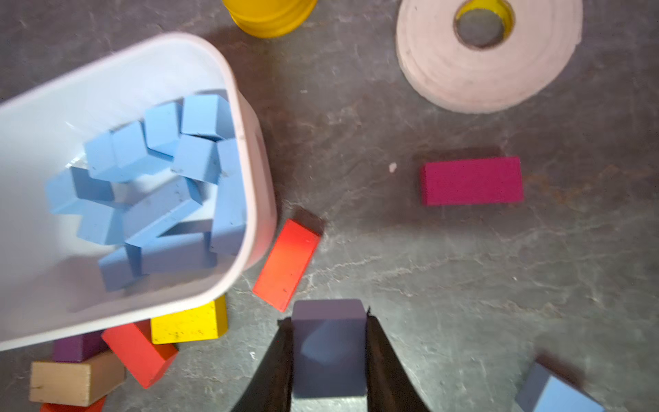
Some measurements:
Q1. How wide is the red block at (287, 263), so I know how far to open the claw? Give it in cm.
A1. 2.9

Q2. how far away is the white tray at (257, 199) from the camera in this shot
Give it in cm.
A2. 13.3

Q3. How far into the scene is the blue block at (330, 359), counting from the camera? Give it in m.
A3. 0.086

